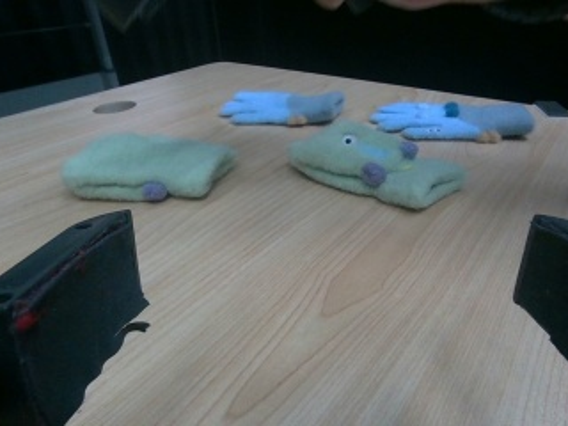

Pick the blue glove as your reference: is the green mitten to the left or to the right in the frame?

Left

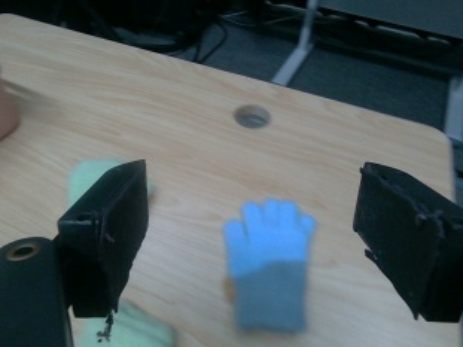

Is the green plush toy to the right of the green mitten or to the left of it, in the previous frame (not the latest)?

Right

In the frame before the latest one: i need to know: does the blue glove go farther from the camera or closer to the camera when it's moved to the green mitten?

Closer

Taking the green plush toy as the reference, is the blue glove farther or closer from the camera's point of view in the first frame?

Farther

